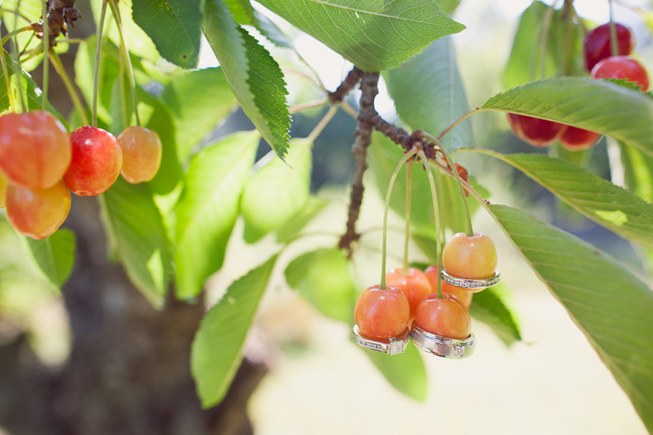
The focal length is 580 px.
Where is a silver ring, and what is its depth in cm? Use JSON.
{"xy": [442, 344], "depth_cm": 16.5}
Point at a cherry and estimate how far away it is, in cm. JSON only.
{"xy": [92, 161], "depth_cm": 15.5}
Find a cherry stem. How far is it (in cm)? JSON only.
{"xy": [437, 221], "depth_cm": 17.7}
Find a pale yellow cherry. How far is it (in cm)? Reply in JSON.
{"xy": [470, 256], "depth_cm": 16.8}
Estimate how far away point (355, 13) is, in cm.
17.4
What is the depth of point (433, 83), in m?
0.235
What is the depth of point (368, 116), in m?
0.226
